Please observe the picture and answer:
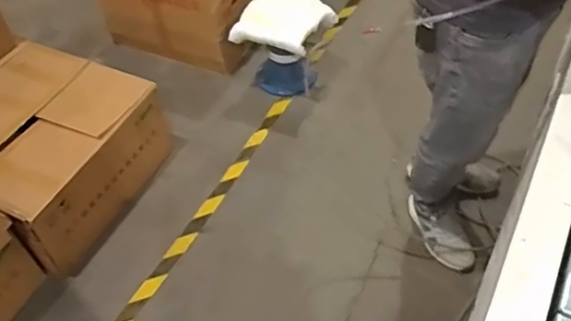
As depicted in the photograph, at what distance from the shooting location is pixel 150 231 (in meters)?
1.693

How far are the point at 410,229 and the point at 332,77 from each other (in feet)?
2.417

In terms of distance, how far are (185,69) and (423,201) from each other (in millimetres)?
1098

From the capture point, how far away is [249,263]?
1.615 metres

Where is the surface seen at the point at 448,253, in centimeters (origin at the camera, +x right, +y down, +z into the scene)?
(45.4, 25.8, 156.3)

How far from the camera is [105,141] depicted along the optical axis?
61.80 inches

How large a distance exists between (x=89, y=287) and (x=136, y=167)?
1.272ft

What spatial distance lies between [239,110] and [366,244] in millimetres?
743

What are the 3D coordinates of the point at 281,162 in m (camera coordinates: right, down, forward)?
(-0.013, 0.008, 1.900)

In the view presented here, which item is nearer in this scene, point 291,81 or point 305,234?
point 305,234

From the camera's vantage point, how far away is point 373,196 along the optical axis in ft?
5.836

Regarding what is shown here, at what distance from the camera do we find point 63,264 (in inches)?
63.40

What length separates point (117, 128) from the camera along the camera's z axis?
5.313 ft

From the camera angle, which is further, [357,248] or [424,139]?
[357,248]

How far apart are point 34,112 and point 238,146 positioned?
0.673m

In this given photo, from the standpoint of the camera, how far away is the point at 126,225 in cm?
171.5

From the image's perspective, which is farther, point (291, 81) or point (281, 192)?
point (291, 81)

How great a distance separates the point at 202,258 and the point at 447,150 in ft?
2.576

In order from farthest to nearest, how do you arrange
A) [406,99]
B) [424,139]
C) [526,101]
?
[406,99] → [526,101] → [424,139]

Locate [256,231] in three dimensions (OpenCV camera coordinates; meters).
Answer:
(-0.088, 0.220, 1.700)

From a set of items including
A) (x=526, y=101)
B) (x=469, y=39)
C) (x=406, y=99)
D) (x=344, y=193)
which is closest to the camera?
(x=469, y=39)

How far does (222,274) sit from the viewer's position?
1598 millimetres

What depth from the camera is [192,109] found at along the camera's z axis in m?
2.051
